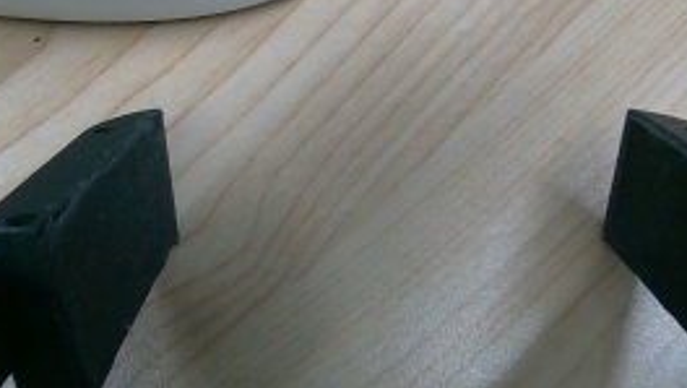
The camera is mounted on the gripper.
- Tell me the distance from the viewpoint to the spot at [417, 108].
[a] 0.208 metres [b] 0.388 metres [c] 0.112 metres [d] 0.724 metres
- [c] 0.112 metres
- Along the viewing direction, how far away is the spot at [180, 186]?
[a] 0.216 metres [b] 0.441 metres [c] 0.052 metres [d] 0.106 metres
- [d] 0.106 metres
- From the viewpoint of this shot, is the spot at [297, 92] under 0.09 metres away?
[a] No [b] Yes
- [a] No
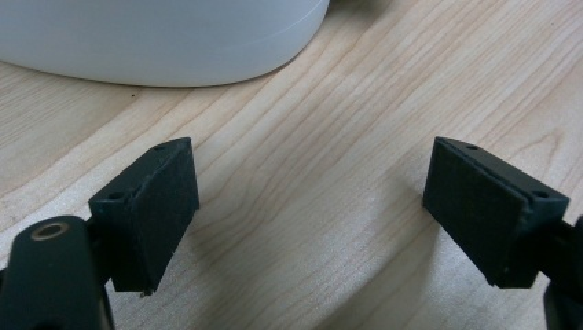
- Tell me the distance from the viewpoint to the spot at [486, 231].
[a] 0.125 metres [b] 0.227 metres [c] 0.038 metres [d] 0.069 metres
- [d] 0.069 metres
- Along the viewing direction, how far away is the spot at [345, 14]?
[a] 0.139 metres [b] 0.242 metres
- [a] 0.139 metres
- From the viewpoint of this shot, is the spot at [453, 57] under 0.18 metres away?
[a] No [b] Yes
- [b] Yes
